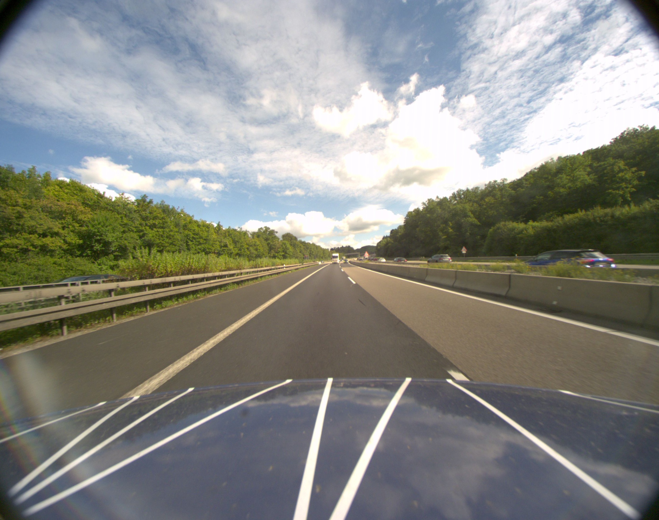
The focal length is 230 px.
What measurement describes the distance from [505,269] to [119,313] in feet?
52.3

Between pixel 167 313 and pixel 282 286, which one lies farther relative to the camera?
pixel 282 286

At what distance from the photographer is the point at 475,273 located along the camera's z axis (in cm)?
1138

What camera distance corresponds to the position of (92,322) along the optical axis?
22.2ft

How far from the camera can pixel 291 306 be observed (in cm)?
866

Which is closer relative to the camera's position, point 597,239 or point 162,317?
point 162,317

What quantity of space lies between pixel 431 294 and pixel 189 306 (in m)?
10.6

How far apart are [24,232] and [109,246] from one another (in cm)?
587

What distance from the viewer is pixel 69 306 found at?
6080 millimetres

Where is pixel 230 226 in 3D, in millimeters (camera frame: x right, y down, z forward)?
(-28015, -9971, 64406)

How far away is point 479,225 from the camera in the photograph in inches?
3136

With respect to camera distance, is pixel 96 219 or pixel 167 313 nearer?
pixel 167 313

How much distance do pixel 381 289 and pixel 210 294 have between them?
9638 millimetres

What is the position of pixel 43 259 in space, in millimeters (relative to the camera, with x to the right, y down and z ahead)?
(-25031, -278, 20182)

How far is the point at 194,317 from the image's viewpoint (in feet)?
24.3

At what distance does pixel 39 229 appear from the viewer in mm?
20198

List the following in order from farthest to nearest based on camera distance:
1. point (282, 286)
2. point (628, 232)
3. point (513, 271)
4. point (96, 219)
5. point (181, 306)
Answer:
point (628, 232) > point (96, 219) > point (282, 286) > point (513, 271) > point (181, 306)

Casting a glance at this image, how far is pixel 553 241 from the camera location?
37898 millimetres

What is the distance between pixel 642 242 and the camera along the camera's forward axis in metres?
26.7

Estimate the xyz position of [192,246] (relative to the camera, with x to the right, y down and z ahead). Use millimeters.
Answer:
(-25111, -2969, 42091)

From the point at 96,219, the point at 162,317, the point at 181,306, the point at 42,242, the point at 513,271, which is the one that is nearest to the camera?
the point at 162,317

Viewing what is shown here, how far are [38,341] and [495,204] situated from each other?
95805mm

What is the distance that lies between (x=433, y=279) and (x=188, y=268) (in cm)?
1346
